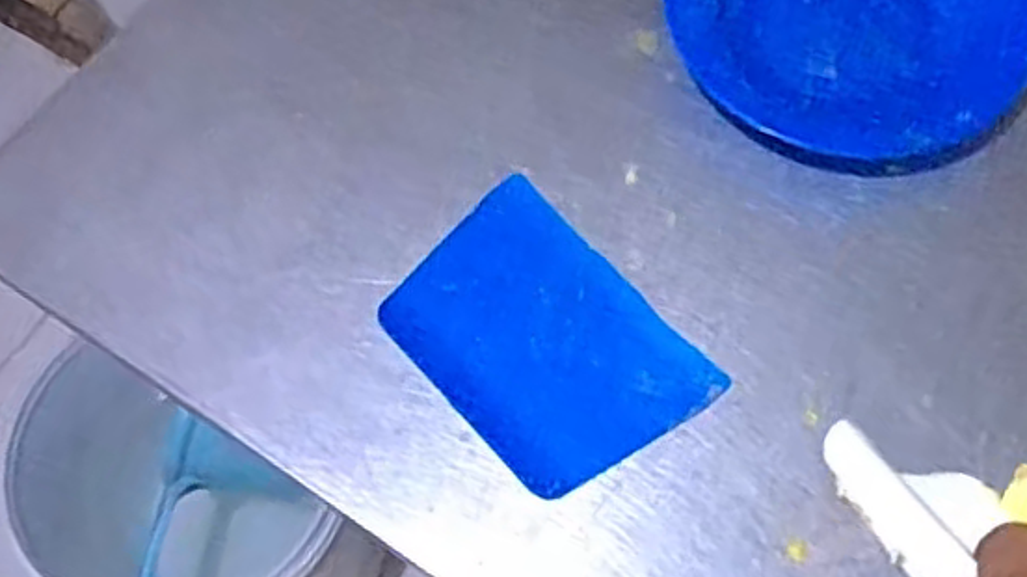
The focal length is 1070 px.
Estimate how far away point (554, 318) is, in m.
0.45
